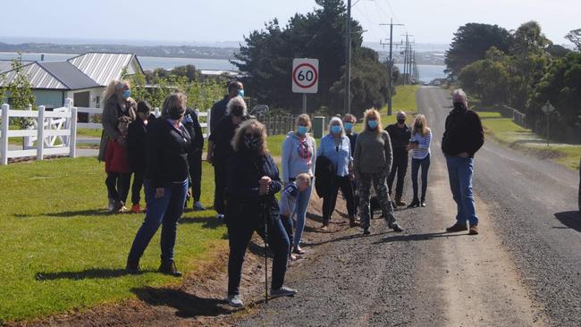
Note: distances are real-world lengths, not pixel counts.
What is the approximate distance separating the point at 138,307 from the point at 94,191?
7938 mm

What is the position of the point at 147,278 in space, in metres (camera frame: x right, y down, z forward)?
(-1.51, 1.22, 9.73)

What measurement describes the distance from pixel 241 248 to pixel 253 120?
54.8 inches

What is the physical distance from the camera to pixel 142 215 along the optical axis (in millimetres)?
13570

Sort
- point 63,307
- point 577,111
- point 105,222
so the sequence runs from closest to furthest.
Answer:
1. point 63,307
2. point 105,222
3. point 577,111

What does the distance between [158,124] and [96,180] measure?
333 inches

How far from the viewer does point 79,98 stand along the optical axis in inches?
2817

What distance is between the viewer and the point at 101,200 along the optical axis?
15.3m

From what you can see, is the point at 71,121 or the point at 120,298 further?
the point at 71,121

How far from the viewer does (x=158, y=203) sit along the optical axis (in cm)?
992

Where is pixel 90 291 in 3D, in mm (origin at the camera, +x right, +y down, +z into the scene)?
(-1919, 1232, 8828)

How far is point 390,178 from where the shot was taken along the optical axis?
18.4 meters

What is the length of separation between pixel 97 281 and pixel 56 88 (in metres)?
58.6

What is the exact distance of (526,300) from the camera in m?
9.60

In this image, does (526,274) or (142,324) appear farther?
(526,274)

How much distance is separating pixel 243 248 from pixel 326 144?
217 inches

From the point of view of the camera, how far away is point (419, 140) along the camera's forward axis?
59.7 ft

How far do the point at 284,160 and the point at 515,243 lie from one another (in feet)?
12.1

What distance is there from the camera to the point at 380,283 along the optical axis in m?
10.6

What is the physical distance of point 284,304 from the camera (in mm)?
9664

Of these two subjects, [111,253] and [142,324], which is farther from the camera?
[111,253]

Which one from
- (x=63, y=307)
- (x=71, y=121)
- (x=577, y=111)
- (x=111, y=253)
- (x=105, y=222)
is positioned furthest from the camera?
(x=577, y=111)

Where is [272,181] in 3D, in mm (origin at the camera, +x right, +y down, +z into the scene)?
(-189, 189, 9453)
